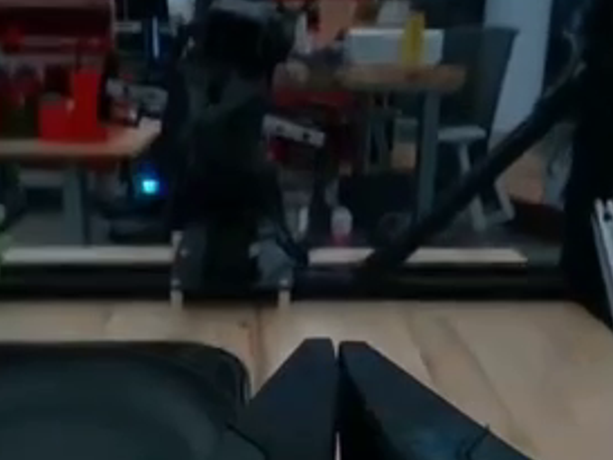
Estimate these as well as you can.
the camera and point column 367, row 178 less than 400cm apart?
Yes
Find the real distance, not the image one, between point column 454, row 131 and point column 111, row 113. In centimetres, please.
198
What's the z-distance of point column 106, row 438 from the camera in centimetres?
47
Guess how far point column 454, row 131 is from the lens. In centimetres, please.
242
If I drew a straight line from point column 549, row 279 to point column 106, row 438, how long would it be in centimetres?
50
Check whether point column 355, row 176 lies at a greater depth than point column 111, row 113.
Yes
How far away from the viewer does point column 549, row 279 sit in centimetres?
77
